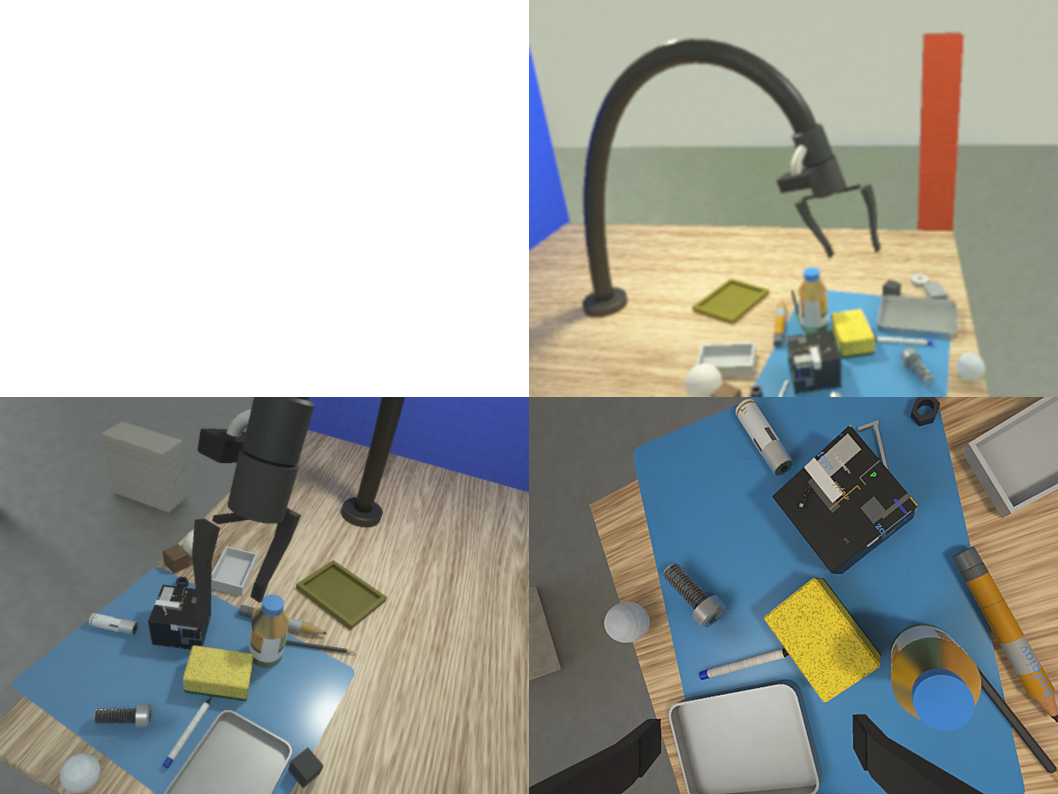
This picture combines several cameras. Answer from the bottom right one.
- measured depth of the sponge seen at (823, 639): 0.276m.
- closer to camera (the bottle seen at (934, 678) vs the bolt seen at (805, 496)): The bottle.
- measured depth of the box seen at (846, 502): 0.245m.
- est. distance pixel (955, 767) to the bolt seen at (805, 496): 0.260m.
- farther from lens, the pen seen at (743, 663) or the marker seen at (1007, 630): The pen.
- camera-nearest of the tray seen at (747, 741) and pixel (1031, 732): Pixel (1031, 732).
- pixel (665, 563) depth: 0.359m.
